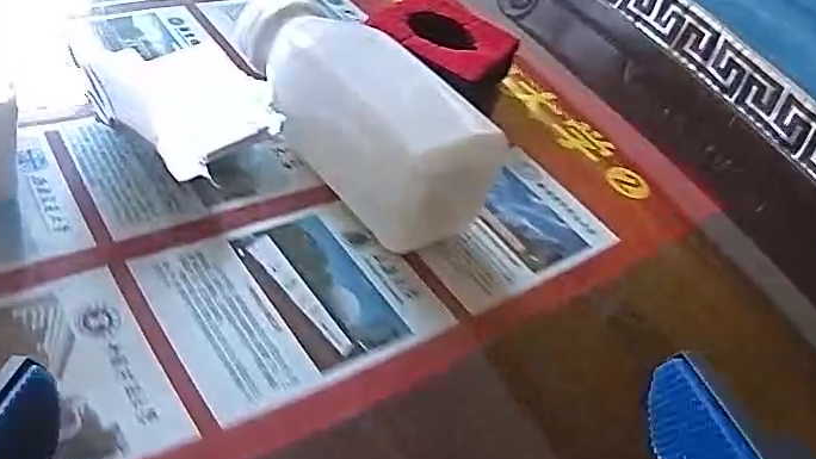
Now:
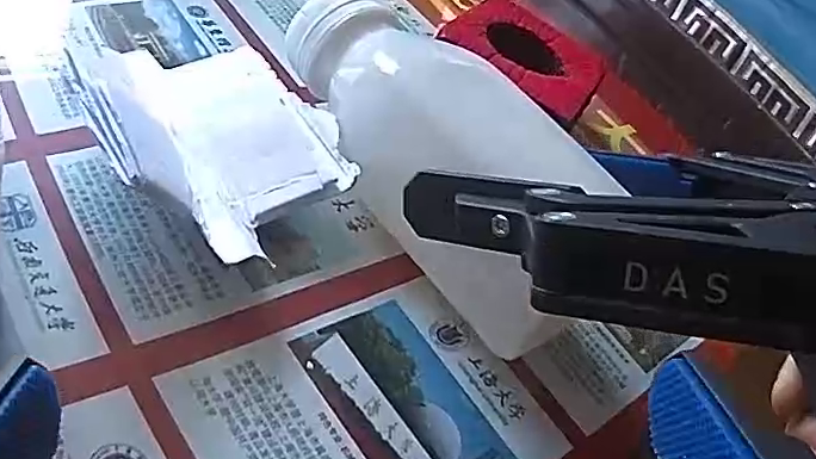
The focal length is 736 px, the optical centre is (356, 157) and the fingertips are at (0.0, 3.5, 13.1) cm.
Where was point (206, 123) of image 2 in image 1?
[173, 96]
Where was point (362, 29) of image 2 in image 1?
[287, 17]
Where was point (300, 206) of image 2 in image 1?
[242, 148]
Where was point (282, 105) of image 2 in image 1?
[232, 80]
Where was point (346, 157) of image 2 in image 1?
[276, 111]
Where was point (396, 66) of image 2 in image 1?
[311, 42]
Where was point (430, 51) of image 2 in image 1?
[340, 30]
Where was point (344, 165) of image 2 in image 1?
[273, 115]
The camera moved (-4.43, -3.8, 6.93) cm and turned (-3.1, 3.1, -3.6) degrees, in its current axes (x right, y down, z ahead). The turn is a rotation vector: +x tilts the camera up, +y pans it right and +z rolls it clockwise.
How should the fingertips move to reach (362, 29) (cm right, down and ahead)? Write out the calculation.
Match in image 1: (287, 17)
Lens distortion: small
With the camera's turn undone = (287, 17) rotated by (3.1, -3.1, 3.6) degrees = (256, -31)
Disparity in x = 256 - 362 = -106 px
Pixels from centre = 256 - 356 = -100 px
Depth = (focal length * move right - pixels from centre * move ahead) / disparity = (736 * (-4.43) - (-100) * 6.93) / (-106) = (-3260.48 - (-693)) / (-106) = -2567.48 / (-106) = 24.2 cm
Right of the camera = (x - centre x) * depth / focal length = (362 - 356) * 24.2 / 736 = 0.2 cm
Down from the camera = (y - centre y) * depth / focal length = (29 - 157) * 24.2 / 736 = -4.2 cm
From the fingertips = (right, down, depth) - fingertips = (0.2, -4.2, 24.2) - (0.0, 3.5, 13.1) = (0.2, -7.7, 11.1) cm
Between the fingers? no
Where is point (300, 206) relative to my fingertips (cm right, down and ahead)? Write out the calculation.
Match in image 1: (242, 148)
Lens distortion: small
With the camera's turn undone = (242, 148) rotated by (3.1, -3.1, 3.6) degrees = (203, 99)
Disparity in y = 99 - 206 = -107 px
Pixels from centre = 99 - 157 = -58 px
Depth = (focal length * move down - pixels from centre * move ahead) / disparity = (736 * (-3.8) - (-58) * 6.93) / (-107) = (-2796.8 - (-401.94)) / (-107) = -2394.86 / (-107) = 22.4 cm
Right of the camera = (x - centre x) * depth / focal length = (300 - 356) * 22.4 / 736 = -1.7 cm
Down from the camera = (y - centre y) * depth / focal length = (206 - 157) * 22.4 / 736 = 1.5 cm
From the fingertips = (right, down, depth) - fingertips = (-1.7, 1.5, 22.4) - (0.0, 3.5, 13.1) = (-1.7, -2.0, 9.3) cm
Between the fingers? no
